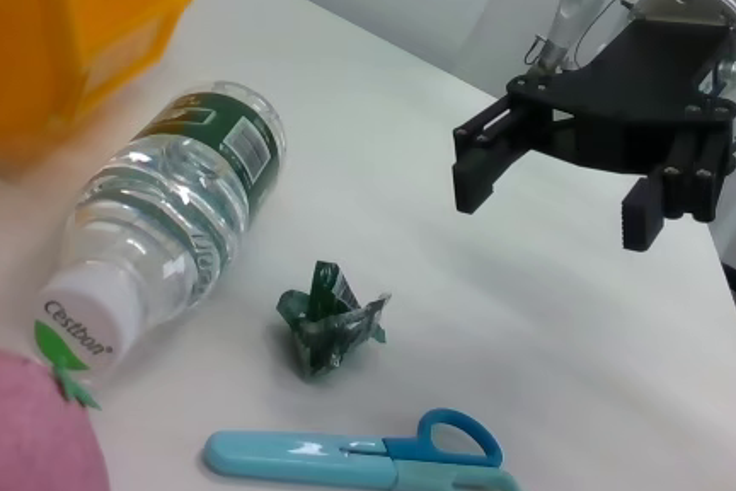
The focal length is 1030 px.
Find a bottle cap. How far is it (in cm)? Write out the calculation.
Location: (87, 316)
Edge pixels: (34, 319), (143, 319)
Span in pixels = 143 - 34 = 109 px
Actual span ≈ 3.2 cm
Distance from the camera = focal length × actual span / span in pixels = 1030 × 3.2 / 109 = 30.2 cm
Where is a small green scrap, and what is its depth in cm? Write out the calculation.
Location: (326, 319)
Edge pixels: (313, 274), (354, 349)
Span in pixels = √((354 - 313)² + (349 - 274)²) = 85 px
Actual span ≈ 3.5 cm
Distance from the camera = focal length × actual span / span in pixels = 1030 × 3.5 / 85 = 42.4 cm
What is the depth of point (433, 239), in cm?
55.3
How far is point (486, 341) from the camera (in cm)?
48.3
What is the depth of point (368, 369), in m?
0.42
